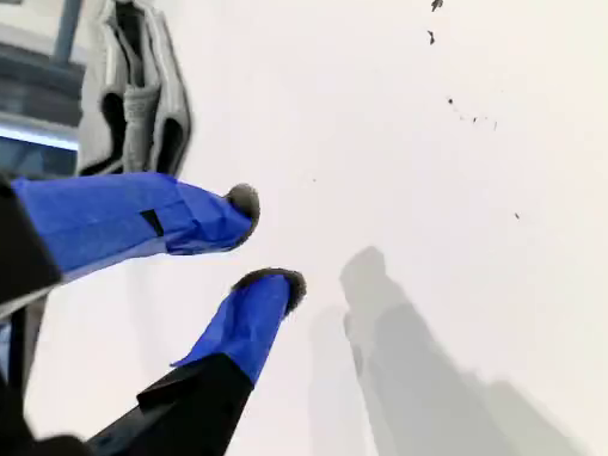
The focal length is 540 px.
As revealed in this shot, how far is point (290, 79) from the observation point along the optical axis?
218mm

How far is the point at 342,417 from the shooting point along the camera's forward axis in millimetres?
159

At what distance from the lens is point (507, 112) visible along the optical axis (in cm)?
12.2

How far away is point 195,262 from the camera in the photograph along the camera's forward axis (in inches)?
11.11

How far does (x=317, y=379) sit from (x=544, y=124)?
10.3 cm

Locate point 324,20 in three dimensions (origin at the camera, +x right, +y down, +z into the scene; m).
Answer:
(0.008, -0.077, 0.202)

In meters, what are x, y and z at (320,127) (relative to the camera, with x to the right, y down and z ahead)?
(0.006, -0.036, 0.193)

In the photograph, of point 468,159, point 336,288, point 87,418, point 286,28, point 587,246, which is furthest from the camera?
point 87,418

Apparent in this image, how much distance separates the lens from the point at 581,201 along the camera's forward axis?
103mm

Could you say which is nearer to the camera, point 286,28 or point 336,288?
point 336,288

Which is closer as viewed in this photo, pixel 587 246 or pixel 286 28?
pixel 587 246

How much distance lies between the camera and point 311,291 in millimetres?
183

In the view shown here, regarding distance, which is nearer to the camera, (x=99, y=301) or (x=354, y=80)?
(x=354, y=80)

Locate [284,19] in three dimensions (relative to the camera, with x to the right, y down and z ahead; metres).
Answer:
(-0.008, -0.090, 0.233)

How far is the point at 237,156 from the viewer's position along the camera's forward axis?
0.26m

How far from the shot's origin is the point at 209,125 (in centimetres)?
29.6

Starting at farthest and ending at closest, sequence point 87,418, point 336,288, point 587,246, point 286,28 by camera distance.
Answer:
1. point 87,418
2. point 286,28
3. point 336,288
4. point 587,246

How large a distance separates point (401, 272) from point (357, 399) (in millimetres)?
39

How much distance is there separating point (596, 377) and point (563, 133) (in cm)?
4.8

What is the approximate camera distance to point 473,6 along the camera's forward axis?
0.14 m

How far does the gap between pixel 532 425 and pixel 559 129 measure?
0.197 feet

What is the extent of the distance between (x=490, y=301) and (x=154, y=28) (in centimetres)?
37.5
